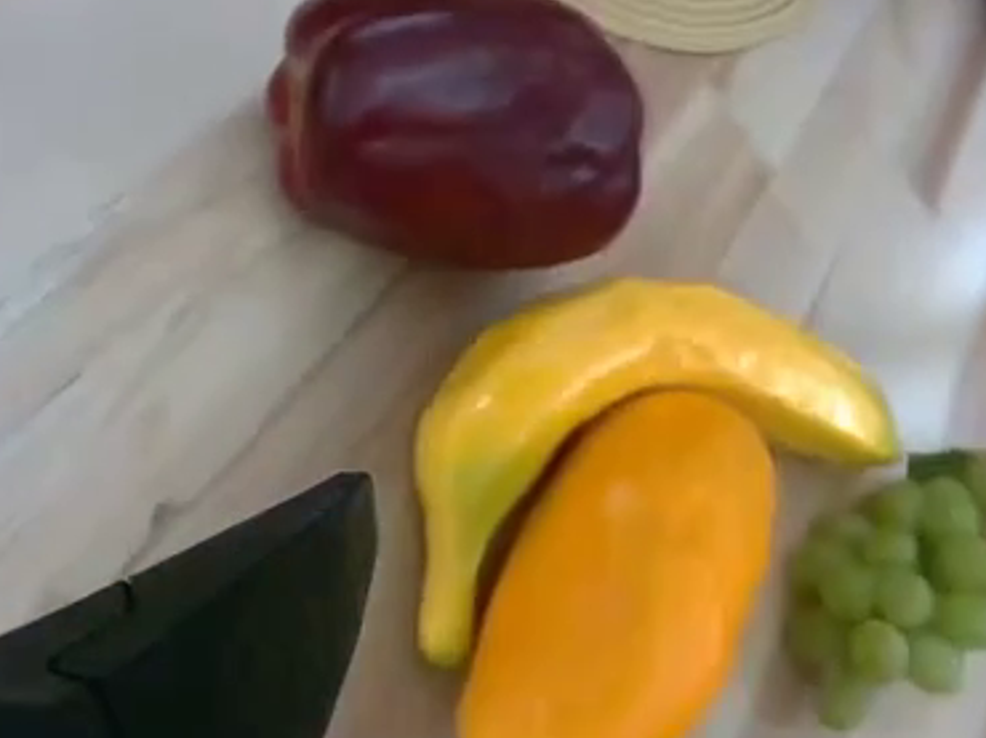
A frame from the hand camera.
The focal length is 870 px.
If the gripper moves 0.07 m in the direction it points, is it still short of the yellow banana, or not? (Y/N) Y.
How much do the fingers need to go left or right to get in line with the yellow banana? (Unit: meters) left by 0.006
